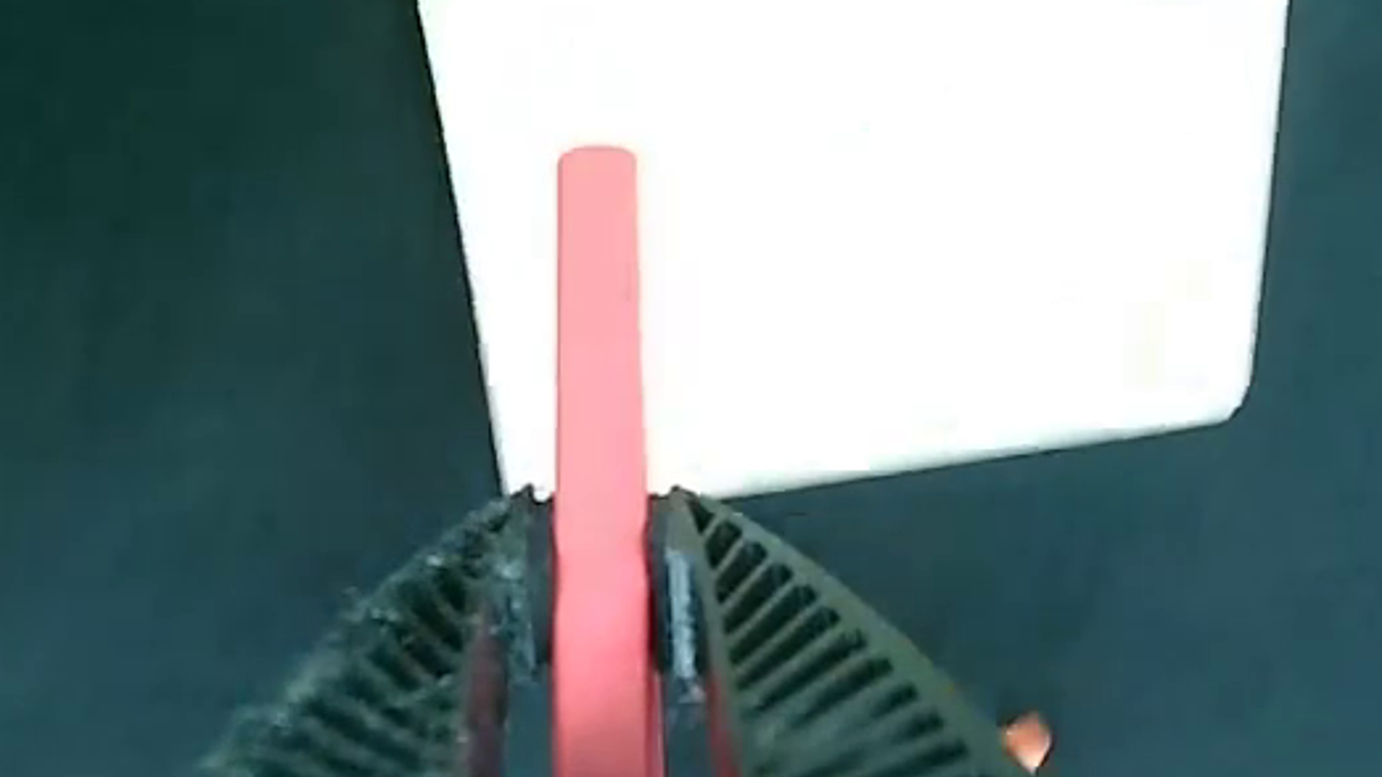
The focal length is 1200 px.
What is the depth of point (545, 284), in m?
0.183
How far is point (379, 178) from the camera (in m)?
0.177
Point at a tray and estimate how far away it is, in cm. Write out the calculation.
Pixel: (968, 120)
Endpoints: (442, 124), (1274, 124)
Span in the image = 1274 - 442 = 832 px
Physical span ≈ 13.0 cm
Depth = focal length · physical span / span in the image = 1200 · 13.0 / 832 = 18.8 cm
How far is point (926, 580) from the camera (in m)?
0.219
